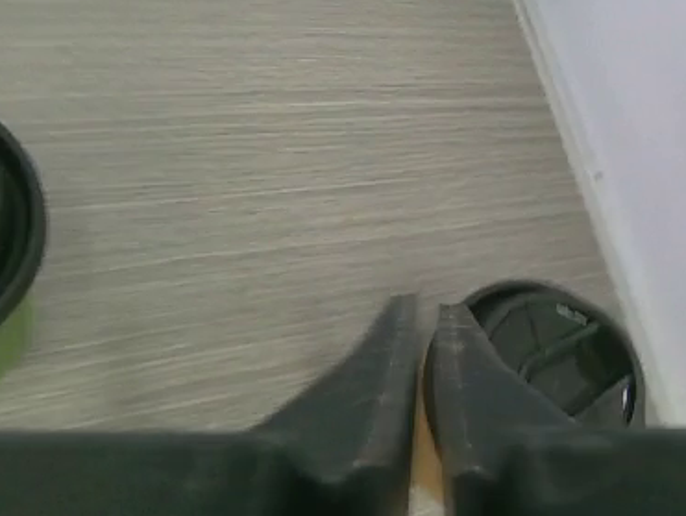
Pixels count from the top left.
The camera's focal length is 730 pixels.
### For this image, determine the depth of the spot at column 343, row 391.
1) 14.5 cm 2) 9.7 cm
2)

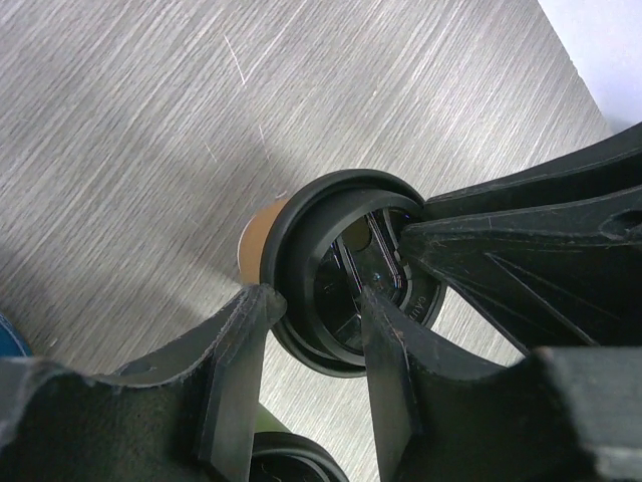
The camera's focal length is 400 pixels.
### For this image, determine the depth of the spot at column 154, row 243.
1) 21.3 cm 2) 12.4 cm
1)

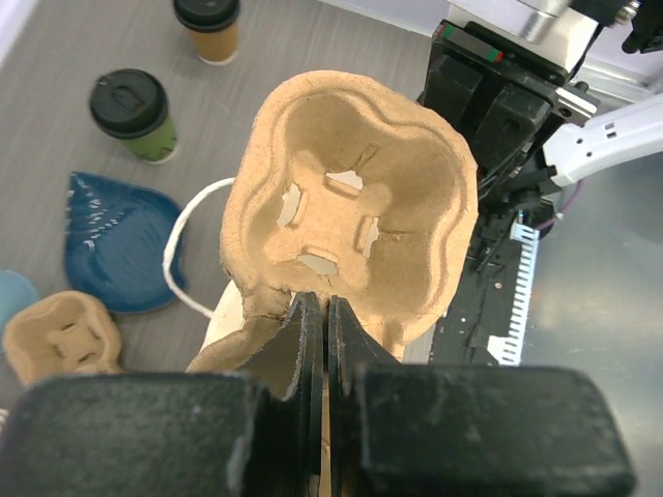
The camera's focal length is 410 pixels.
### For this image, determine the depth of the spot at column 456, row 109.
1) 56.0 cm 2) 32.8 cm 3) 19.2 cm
3)

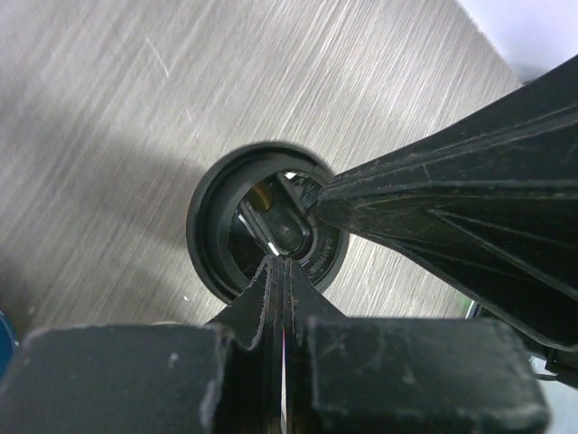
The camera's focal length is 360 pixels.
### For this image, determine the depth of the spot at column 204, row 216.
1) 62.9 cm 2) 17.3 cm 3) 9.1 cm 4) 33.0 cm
2)

